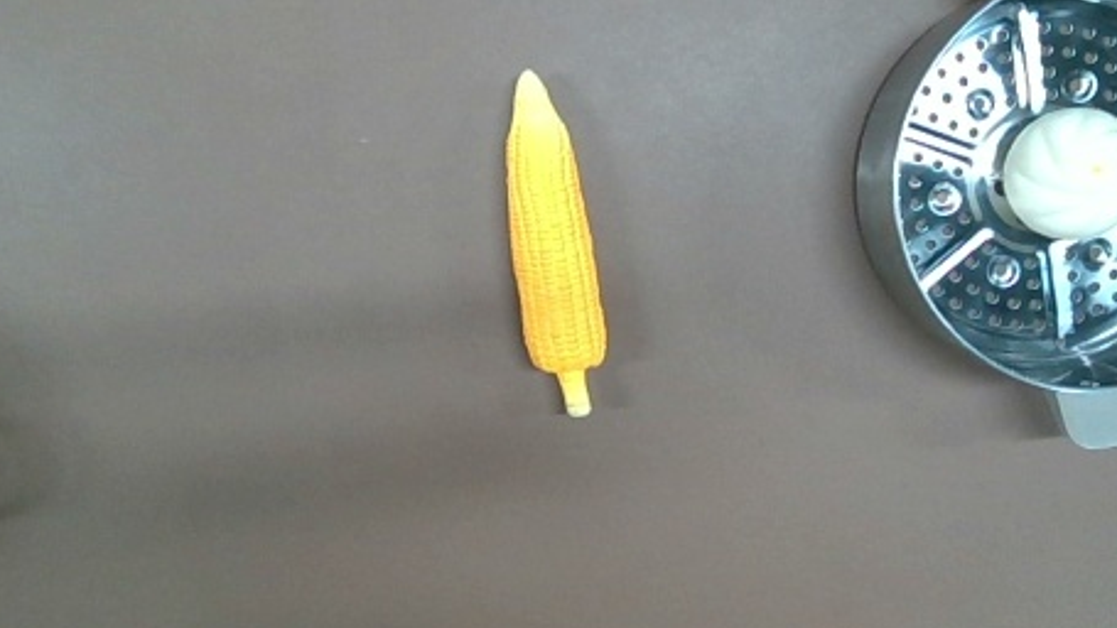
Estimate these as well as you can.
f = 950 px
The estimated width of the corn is 1.9 inches.
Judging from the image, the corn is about 8.3 inches long.
